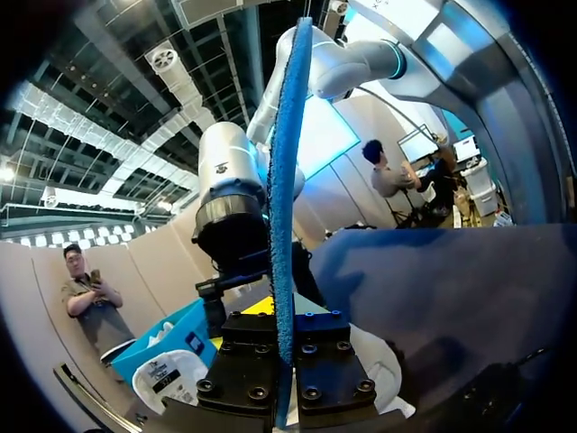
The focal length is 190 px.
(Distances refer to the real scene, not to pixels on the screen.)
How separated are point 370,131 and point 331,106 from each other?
949 millimetres

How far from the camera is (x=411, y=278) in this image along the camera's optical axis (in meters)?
0.277

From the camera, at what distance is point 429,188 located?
153.6 cm

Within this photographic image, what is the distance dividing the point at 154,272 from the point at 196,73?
416.6 cm

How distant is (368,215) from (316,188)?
0.679 metres

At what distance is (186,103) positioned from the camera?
3215mm

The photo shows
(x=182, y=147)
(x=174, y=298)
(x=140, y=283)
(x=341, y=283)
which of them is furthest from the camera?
(x=182, y=147)

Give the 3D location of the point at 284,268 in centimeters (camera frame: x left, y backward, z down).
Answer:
(0.1, -6.4, 1.6)

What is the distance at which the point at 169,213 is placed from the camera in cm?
597.3

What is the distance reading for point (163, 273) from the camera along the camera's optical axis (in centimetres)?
208.0

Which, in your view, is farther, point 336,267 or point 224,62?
point 224,62

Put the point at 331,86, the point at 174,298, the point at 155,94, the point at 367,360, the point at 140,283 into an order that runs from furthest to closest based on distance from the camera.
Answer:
the point at 155,94 > the point at 174,298 > the point at 140,283 > the point at 331,86 > the point at 367,360

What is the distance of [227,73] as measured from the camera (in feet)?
11.682

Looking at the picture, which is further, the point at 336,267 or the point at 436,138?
the point at 436,138

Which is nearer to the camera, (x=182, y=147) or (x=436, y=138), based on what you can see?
(x=436, y=138)

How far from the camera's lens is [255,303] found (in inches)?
26.94

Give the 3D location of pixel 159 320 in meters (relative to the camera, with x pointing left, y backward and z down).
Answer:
(1.578, -1.722, 1.231)

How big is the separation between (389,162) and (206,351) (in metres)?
2.573

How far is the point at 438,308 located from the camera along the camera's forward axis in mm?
172

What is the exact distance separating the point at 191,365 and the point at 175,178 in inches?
253.75

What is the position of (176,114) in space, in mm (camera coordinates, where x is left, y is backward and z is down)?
(2528, -3312, -2436)

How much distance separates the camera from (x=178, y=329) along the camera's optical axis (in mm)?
353

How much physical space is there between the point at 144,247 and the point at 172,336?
2.374 meters
